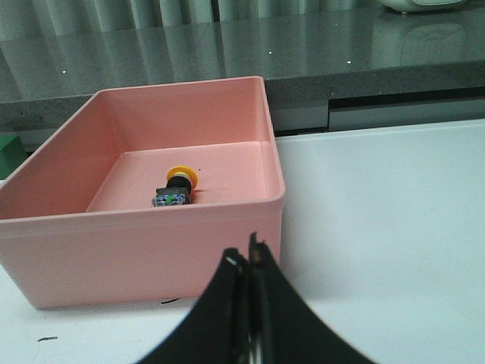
the pink bin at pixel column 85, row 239 distance along gripper axis: 6 inches
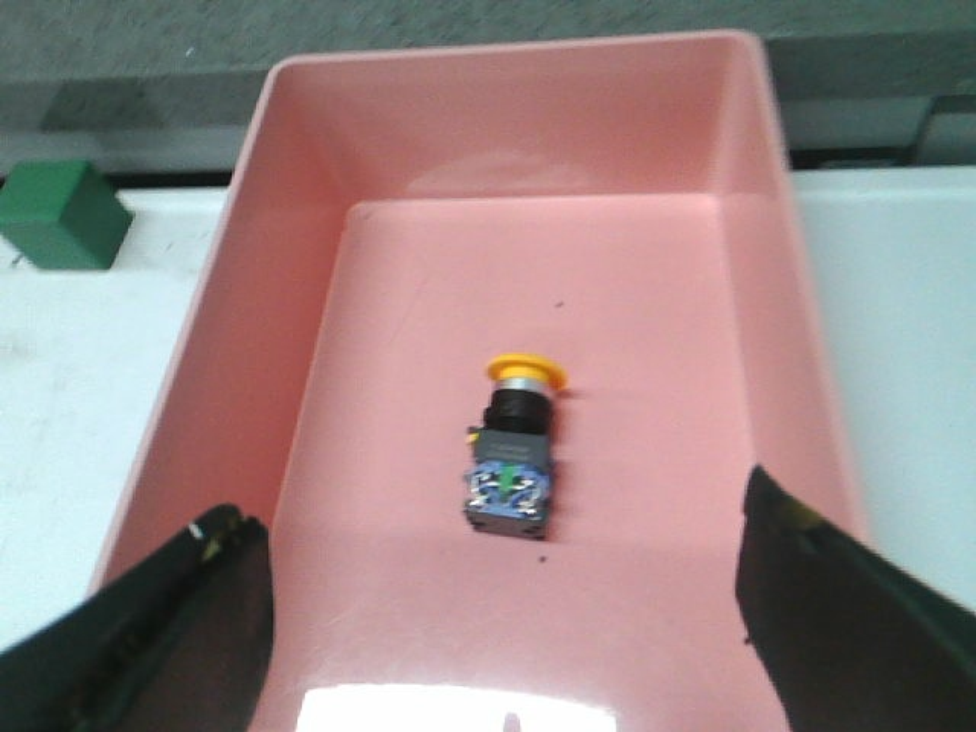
the pink bin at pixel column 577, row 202 distance along gripper axis: 13 inches
